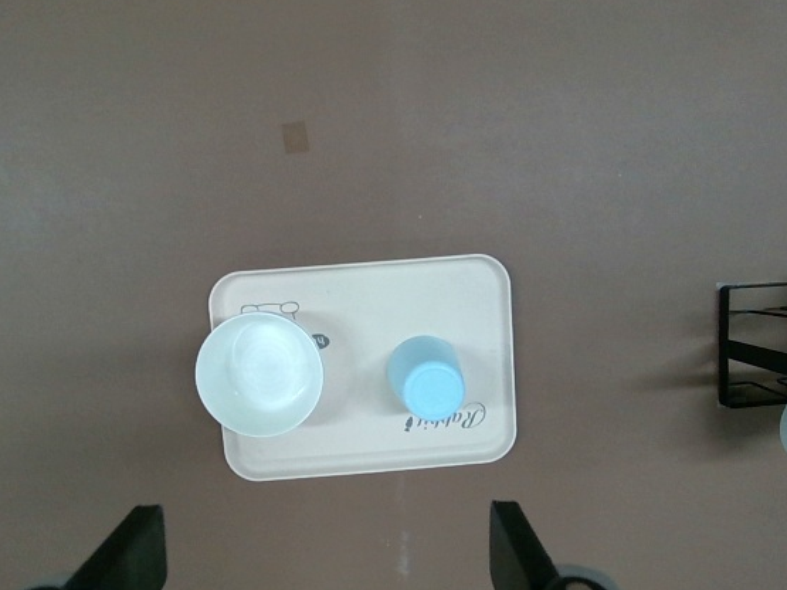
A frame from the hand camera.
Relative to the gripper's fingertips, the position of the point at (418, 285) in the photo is higher.
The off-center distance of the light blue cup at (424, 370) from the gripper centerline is 6 cm right.
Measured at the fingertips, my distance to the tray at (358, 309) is 40 cm.
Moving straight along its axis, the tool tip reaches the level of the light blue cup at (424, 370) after 32 cm.
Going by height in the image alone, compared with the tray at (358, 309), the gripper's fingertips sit lower.
